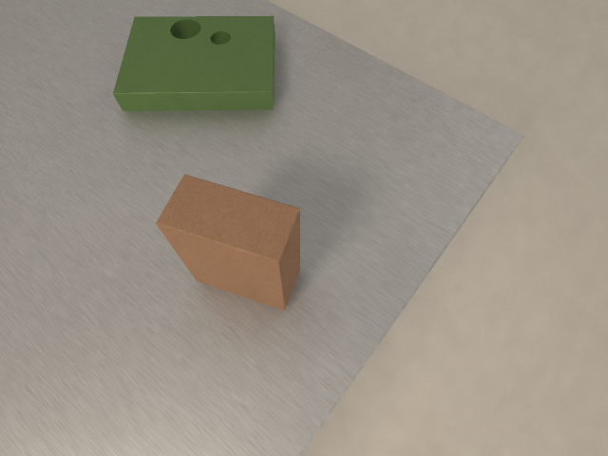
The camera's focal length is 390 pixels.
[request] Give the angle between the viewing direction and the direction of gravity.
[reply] approximately 27 deg
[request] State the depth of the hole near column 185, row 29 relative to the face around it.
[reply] approximately 0.6 inches
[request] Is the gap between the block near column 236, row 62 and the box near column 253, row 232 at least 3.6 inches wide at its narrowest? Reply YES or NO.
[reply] YES
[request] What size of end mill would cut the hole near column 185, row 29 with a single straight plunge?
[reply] approximately 1.4 inches
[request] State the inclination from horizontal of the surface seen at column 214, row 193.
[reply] approximately 0 deg
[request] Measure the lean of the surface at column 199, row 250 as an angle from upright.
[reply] approximately 0 deg
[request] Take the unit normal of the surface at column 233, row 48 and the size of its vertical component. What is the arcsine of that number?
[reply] approximately 90 deg
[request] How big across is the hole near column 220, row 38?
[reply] approximately 0.9 inches
